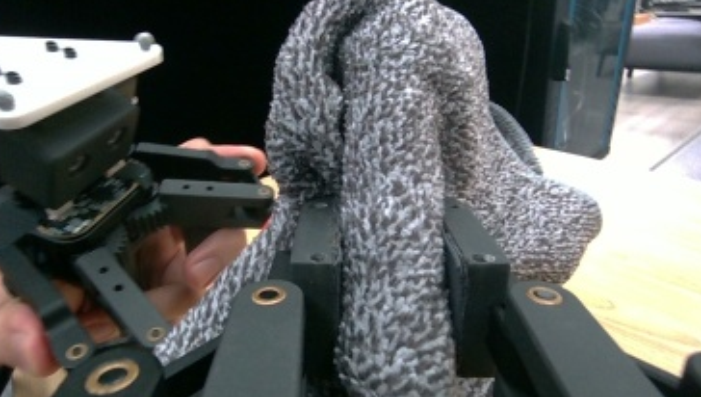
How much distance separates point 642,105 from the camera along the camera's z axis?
2566mm

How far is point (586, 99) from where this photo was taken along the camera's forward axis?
5.432 ft

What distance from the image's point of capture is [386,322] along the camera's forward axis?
0.239 ft

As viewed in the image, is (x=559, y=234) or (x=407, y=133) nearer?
(x=407, y=133)

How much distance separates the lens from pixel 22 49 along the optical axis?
0.13 metres

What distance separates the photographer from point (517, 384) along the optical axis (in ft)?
0.22

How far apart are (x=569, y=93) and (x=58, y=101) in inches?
66.95

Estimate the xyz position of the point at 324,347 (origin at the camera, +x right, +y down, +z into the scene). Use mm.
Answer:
(-5, 27, 76)

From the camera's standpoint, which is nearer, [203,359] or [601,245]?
[203,359]

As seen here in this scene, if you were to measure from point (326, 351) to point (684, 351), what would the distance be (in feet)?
0.91

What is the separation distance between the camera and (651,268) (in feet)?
1.05

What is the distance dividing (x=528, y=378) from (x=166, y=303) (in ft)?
0.59

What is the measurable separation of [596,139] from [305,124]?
199.8 cm

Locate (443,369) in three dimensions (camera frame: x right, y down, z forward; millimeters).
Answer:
(16, 29, 70)

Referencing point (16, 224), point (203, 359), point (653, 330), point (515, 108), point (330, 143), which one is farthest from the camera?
point (515, 108)

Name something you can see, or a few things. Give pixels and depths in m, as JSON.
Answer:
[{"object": "cloth", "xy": [393, 205], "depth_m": 0.081}]

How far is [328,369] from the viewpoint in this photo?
0.08 metres

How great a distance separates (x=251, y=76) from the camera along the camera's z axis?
1.03m
